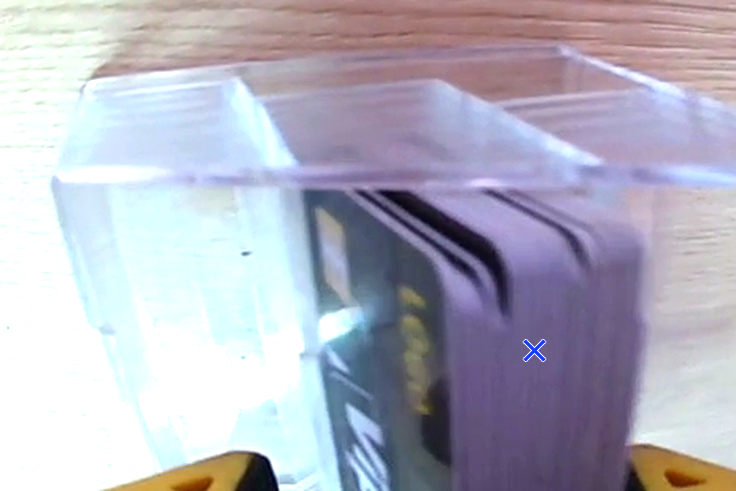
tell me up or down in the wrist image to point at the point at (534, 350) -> up
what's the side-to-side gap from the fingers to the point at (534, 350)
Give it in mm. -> 8 millimetres to the right
